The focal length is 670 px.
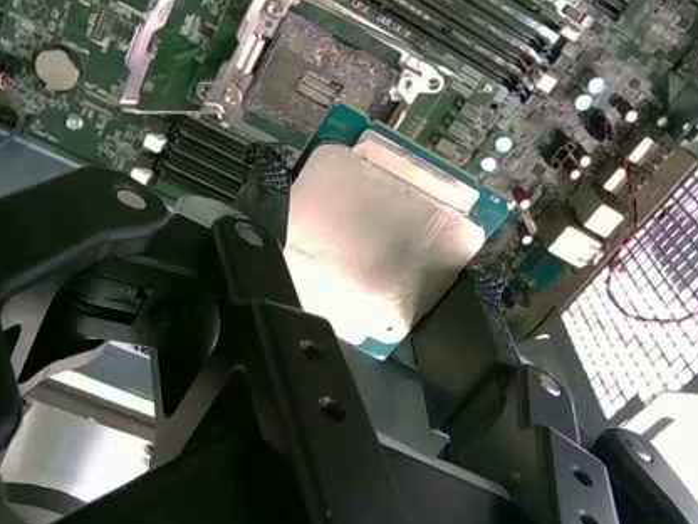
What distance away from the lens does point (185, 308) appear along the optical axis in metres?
0.106

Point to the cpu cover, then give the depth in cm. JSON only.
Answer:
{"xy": [187, 41], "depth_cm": 30.9}

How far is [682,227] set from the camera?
305 millimetres

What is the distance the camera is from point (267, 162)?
141mm

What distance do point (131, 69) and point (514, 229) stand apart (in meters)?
0.213

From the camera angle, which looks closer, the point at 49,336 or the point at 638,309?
the point at 49,336

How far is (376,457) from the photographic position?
7.5cm

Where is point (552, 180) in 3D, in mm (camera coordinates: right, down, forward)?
(105, -42, 352)

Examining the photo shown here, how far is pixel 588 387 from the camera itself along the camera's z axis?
0.312 metres

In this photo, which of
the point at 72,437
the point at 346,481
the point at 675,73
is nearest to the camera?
the point at 346,481

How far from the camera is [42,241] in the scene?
0.279 feet

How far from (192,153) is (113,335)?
24.4cm

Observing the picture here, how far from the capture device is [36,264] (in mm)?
81

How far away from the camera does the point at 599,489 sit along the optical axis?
0.094 m

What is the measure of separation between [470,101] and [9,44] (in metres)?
0.220

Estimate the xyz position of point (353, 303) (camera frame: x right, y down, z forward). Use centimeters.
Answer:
(0.1, 0.9, 15.1)

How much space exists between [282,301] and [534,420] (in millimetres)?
46

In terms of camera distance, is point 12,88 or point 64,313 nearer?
point 64,313
